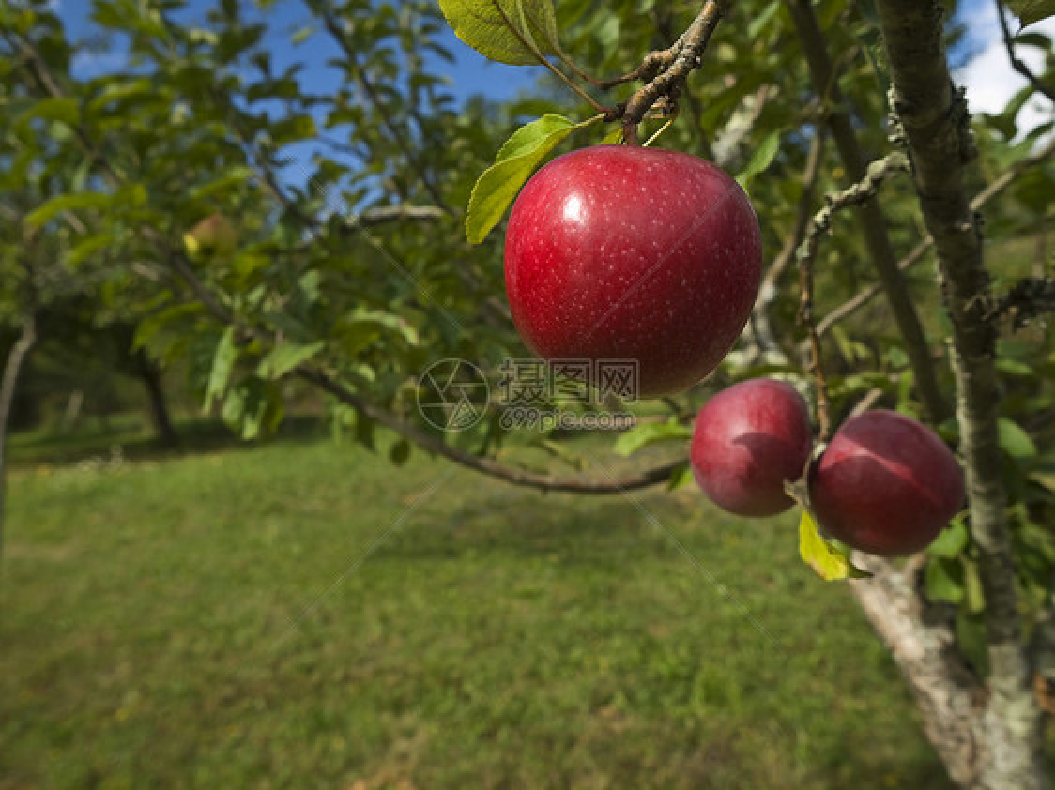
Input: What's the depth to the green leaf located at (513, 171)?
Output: 27.9 centimeters from the camera.
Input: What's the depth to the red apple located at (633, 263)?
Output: 26.5 centimeters from the camera.
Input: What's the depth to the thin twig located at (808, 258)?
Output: 36.8 centimeters from the camera.
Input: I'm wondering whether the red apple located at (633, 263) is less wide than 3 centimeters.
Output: nope
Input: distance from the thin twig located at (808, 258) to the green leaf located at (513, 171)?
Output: Approximately 15.6 centimeters.
